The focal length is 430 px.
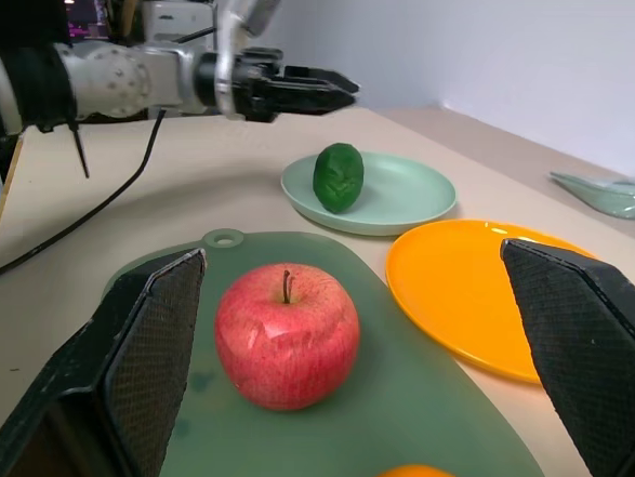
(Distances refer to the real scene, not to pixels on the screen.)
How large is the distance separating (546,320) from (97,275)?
0.340m

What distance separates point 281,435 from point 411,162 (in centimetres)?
40.1

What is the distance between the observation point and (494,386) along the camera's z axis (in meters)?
0.268

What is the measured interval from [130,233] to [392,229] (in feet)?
0.814

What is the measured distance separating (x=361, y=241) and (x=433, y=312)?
11.3 cm

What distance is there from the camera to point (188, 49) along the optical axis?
14.92 inches

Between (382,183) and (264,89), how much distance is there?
218mm

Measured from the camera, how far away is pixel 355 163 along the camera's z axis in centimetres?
44.9

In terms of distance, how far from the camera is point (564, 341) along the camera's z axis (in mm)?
77

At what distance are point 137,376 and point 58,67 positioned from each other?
33.7 centimetres

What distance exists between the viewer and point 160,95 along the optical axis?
375mm

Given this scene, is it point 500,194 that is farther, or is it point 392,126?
point 392,126

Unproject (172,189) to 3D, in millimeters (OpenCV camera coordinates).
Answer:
(-165, -56, 482)

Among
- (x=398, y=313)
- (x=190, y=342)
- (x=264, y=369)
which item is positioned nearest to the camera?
(x=190, y=342)

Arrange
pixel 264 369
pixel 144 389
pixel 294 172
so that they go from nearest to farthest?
pixel 144 389 < pixel 264 369 < pixel 294 172

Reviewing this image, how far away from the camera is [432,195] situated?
499mm

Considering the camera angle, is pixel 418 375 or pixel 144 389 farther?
pixel 418 375

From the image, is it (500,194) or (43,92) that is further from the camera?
(500,194)

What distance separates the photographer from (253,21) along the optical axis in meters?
0.366

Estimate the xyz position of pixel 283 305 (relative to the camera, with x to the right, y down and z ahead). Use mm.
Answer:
(-17, 34, 220)

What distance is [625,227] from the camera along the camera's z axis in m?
0.481

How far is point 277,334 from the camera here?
20.8 cm

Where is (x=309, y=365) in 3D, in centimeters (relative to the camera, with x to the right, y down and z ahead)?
(-0.4, 6.2, 21.0)
